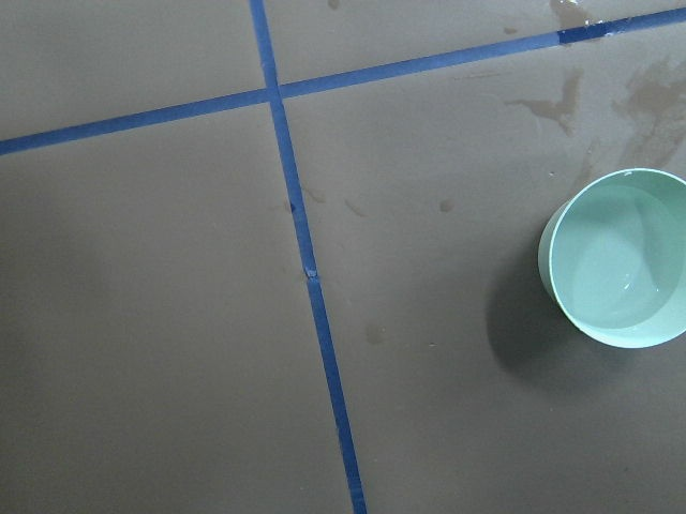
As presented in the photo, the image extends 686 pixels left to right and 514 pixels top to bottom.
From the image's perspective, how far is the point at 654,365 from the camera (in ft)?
1.22

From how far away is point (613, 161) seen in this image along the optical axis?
1.200ft

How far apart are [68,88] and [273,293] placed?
20.3cm

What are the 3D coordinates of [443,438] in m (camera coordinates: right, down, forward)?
(0.074, 0.132, 0.369)

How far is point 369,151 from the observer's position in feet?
1.18

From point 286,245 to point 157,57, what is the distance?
16.0cm

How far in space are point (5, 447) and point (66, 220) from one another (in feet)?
0.56

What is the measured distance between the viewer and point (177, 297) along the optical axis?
0.36m

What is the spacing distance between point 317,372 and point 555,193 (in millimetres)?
218

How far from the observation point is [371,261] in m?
0.36

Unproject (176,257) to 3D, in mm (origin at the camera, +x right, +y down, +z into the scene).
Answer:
(-119, -2, 356)

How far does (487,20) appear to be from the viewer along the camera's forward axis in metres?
0.36

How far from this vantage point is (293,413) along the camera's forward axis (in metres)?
0.36

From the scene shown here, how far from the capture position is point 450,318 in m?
0.37
